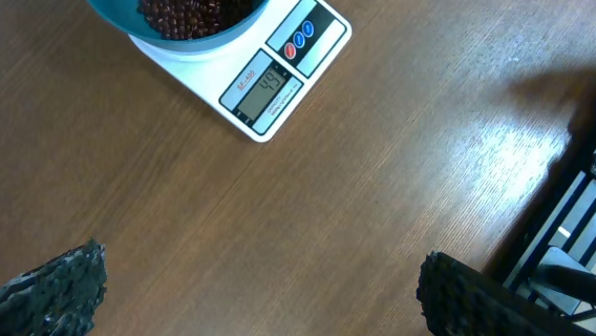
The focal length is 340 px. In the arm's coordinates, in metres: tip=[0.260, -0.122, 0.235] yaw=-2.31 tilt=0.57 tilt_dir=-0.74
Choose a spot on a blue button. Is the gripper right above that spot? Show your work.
Blue button: pixel (307, 26)
Going straight down, the gripper lands at: (267, 210)
Offset right in the image ≈ 0.039 m
Offset up in the image ≈ 0.182 m
Image right, in the arm's axes = (cos(yaw), sin(yaw)) = (cos(-2.31), sin(-2.31)) = (-0.674, -0.739)
Image up, in the arm's axes = (-sin(yaw), cos(yaw)) = (0.739, -0.674)
Move = offset right × image right + offset up × image up = 0.039 × (-0.674, -0.739) + 0.182 × (0.739, -0.674) = (0.108, -0.151) m
New position = tip + move = (0.260, -0.122) + (0.108, -0.151) = (0.368, -0.273) m
Length of the move = √(0.108² + (-0.151)²) = 0.186 m
Lined up (within 0.02 m)? 0.186 ≥ 0.02, so no
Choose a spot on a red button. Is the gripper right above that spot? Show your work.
Red button: pixel (290, 48)
Going straight down, the gripper lands at: (267, 210)
Offset right in the image ≈ 0.021 m
Offset up in the image ≈ 0.158 m
Image right, in the arm's axes = (cos(yaw), sin(yaw)) = (cos(-2.31), sin(-2.31)) = (-0.674, -0.739)
Image up, in the arm's axes = (-sin(yaw), cos(yaw)) = (0.739, -0.674)
Move = offset right × image right + offset up × image up = 0.021 × (-0.674, -0.739) + 0.158 × (0.739, -0.674) = (0.103, -0.122) m
New position = tip + move = (0.260, -0.122) + (0.103, -0.122) = (0.363, -0.244) m
Length of the move = √(0.103² + (-0.122)²) = 0.160 m
Lined up (within 0.02 m)? 0.160 ≥ 0.02, so no
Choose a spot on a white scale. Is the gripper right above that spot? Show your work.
White scale: pixel (252, 78)
Going straight down, the gripper lands at: (267, 210)
Offset right in the image ≈ -0.015 m
Offset up in the image ≈ 0.128 m
Image right, in the arm's axes = (cos(yaw), sin(yaw)) = (cos(-2.31), sin(-2.31)) = (-0.674, -0.739)
Image up, in the arm's axes = (-sin(yaw), cos(yaw)) = (0.739, -0.674)
Move = offset right × image right + offset up × image up = -0.015 × (-0.674, -0.739) + 0.128 × (0.739, -0.674) = (0.105, -0.075) m
New position = tip + move = (0.260, -0.122) + (0.105, -0.075) = (0.365, -0.197) m
Length of the move = √(0.105² + (-0.075)²) = 0.129 m
Lined up (within 0.02 m)? 0.129 ≥ 0.02, so no
